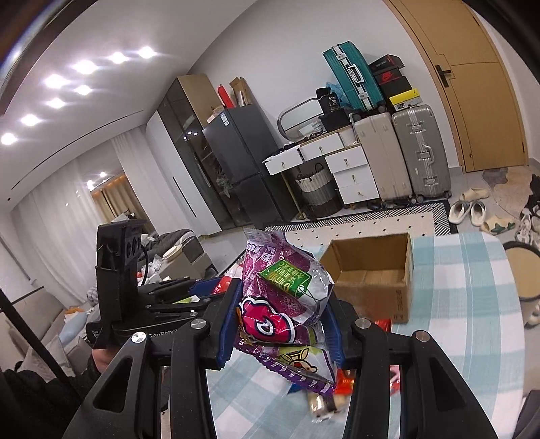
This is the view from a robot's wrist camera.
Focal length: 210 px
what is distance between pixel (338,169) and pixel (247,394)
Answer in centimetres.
Roughly 200.1 cm in a straight line.
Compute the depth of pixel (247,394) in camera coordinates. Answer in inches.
15.2 in from the camera.
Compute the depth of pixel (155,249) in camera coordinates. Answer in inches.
Roughly 73.0 in.
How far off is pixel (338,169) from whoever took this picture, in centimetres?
About 195.9 cm.
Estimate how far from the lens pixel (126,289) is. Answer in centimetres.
That's 13.6 cm.
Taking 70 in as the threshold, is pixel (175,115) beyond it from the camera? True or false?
True.
